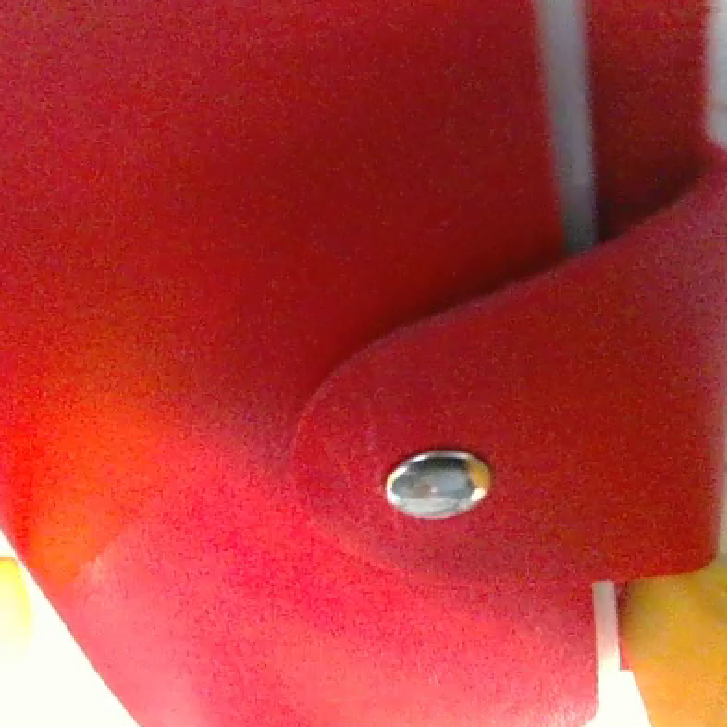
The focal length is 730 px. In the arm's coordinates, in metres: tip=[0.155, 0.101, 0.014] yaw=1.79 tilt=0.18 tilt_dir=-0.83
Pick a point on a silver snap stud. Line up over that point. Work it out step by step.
Silver snap stud: at (439, 485)
Where the gripper would land: (324, 592)
Offset right in the image: about 0.012 m
Offset up in the image: about 0.024 m
Image right, in the arm's axes = (cos(yaw), sin(yaw)) = (cos(1.79), sin(1.79)) = (-0.217, 0.976)
Image up, in the arm's axes = (-sin(yaw), cos(yaw)) = (-0.976, -0.217)
Move = offset right * image right + offset up * image up = 0.012 * (-0.217, 0.976) + 0.024 * (-0.976, -0.217) = (-0.026, 0.007) m
New position = tip + move = (0.155, 0.101) + (-0.026, 0.007) = (0.129, 0.108) m
Length of the move = sqrt((-0.026)^2 + 0.007^2) = 0.027 m
Already lined up (within 0.02 m)? 0.027 >= 0.02, so no
